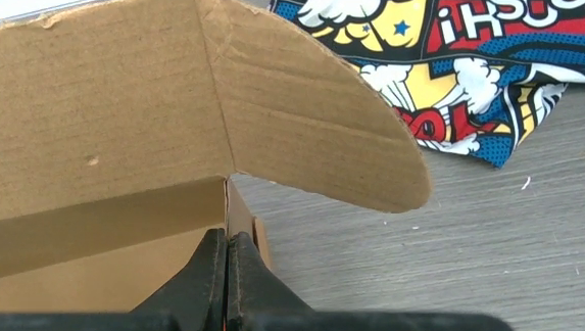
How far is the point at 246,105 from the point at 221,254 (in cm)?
4.3

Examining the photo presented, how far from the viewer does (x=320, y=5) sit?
415mm

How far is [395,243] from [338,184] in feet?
0.699

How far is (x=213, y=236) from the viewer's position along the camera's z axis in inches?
5.22

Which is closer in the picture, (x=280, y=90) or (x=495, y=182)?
(x=280, y=90)

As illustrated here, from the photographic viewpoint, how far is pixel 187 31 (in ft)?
0.386

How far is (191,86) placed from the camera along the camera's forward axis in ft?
0.400

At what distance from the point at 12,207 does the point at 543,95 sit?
38.0 centimetres

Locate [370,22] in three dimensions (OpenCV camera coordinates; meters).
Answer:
(0.069, -0.129, 0.422)

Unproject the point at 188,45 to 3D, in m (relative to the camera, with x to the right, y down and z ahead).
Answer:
(-0.028, -0.032, 0.119)

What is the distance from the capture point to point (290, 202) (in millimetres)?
358

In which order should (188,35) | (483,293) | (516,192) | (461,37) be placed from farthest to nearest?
(461,37) > (516,192) > (483,293) > (188,35)

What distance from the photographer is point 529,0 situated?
38.9 centimetres

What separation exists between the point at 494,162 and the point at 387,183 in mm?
241

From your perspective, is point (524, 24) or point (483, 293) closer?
point (483, 293)

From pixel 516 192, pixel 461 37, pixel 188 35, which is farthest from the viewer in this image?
pixel 461 37

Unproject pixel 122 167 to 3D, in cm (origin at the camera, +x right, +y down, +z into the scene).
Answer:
(-5.0, 0.0, 12.5)

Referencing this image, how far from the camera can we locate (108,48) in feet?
0.378

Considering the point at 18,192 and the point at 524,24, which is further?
the point at 524,24

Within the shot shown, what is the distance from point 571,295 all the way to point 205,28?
0.307m

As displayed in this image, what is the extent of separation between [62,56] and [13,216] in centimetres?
5.2

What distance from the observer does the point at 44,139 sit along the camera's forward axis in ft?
0.389

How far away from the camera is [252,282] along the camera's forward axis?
95mm
